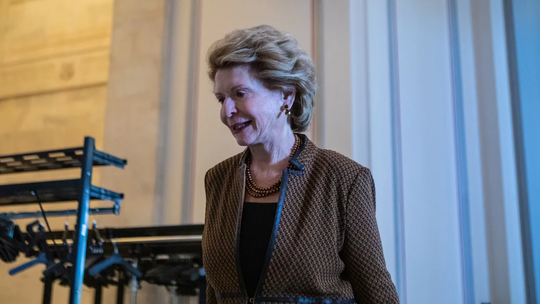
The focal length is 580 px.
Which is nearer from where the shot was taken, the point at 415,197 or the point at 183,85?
the point at 415,197

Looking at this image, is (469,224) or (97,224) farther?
(97,224)

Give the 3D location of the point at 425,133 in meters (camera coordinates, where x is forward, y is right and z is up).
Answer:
(2.79, 0.75, 0.09)

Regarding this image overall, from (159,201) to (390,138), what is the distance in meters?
1.35

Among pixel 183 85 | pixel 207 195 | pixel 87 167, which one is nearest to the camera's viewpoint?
pixel 207 195

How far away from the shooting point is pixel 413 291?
8.52 ft

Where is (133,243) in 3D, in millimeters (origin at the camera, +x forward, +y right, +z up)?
(2889, -684, -458)

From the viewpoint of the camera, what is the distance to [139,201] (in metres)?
3.31

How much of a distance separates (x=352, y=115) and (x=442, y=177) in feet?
1.69

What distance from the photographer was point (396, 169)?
2.73m

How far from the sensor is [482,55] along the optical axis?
2729 millimetres

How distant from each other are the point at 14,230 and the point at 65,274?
51 centimetres

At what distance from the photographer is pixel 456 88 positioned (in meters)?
2.78

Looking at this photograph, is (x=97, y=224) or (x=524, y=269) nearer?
(x=524, y=269)

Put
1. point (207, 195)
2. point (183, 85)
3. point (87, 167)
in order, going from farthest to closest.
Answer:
1. point (183, 85)
2. point (87, 167)
3. point (207, 195)

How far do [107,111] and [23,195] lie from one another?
85 centimetres

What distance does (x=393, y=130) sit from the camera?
2.79m

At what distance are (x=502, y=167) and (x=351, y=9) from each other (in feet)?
3.40

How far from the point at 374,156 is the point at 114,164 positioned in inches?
47.4

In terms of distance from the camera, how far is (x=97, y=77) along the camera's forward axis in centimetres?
461

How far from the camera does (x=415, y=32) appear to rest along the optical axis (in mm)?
2906

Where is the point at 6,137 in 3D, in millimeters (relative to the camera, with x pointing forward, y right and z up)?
(4816, -2205, 120)

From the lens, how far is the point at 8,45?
5125 millimetres
